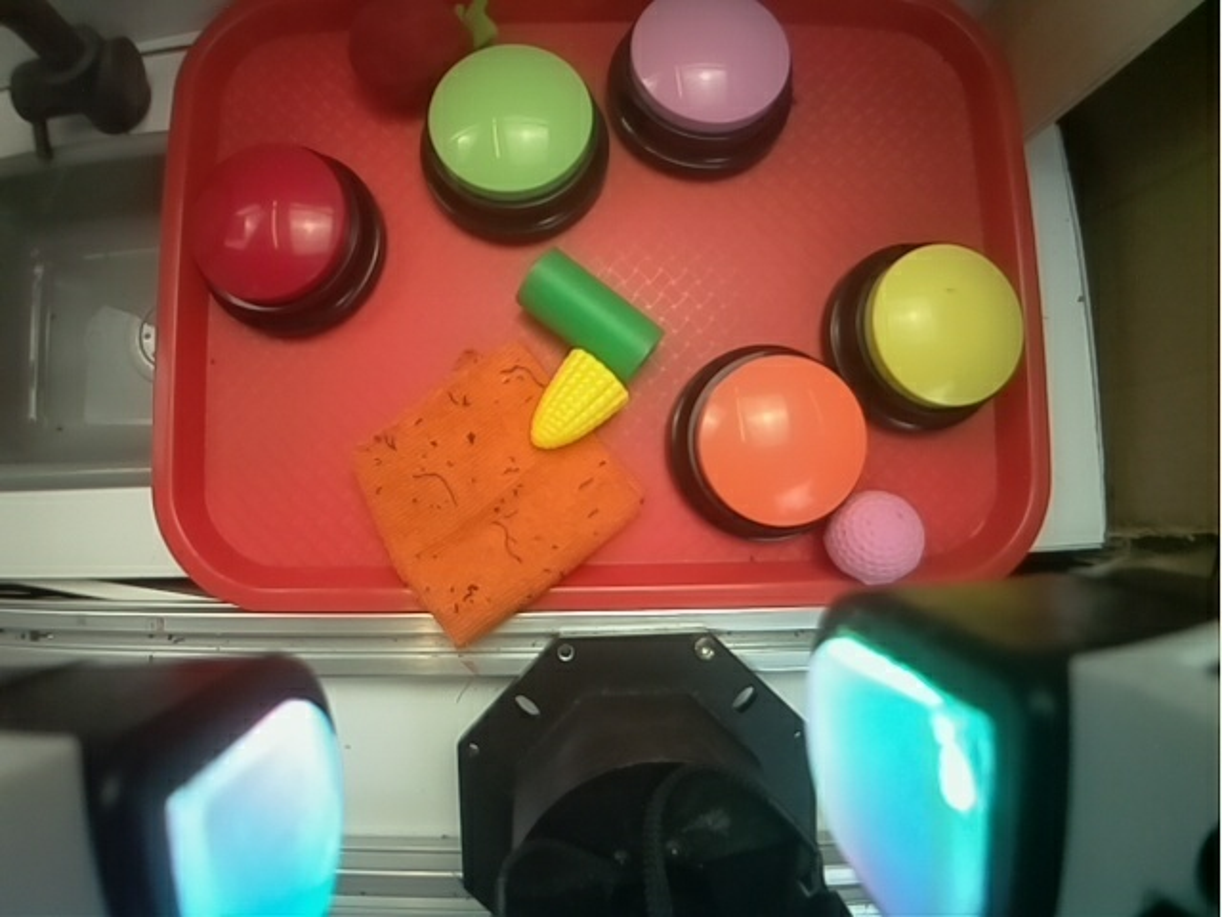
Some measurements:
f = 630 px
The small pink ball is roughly 4 centimeters across.
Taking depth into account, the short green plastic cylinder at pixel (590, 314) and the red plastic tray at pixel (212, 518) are 19 centimeters apart.
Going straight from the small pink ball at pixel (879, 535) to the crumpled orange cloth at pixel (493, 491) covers 16 centimeters.
